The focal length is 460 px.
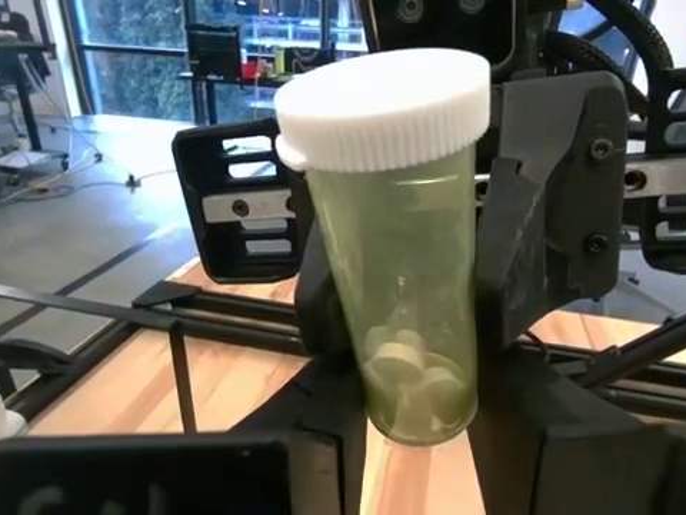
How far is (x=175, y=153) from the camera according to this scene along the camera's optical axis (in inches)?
6.36

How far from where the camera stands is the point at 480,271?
0.077 m

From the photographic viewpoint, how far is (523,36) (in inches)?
5.64

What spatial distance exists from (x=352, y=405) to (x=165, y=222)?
310.8 centimetres

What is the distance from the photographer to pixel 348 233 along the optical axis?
0.218 ft

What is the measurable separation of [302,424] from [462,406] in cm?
3.4

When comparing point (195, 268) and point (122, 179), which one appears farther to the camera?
point (122, 179)

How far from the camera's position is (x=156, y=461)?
36 millimetres

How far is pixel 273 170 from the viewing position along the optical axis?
169 millimetres

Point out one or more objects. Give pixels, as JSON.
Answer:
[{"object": "clear greenish vial", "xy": [395, 286]}]

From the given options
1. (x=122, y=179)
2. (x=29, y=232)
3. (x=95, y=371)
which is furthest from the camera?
(x=122, y=179)

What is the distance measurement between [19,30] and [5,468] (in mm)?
4693

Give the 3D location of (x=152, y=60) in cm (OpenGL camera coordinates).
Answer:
(-176.8, 182.6, -438.2)

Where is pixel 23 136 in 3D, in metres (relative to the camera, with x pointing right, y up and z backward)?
(-2.607, 0.987, -3.888)

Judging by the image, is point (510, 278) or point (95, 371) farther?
point (95, 371)

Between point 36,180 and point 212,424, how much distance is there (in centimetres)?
384.6

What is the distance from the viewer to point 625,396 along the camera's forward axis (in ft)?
1.479

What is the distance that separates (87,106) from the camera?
469.7 centimetres
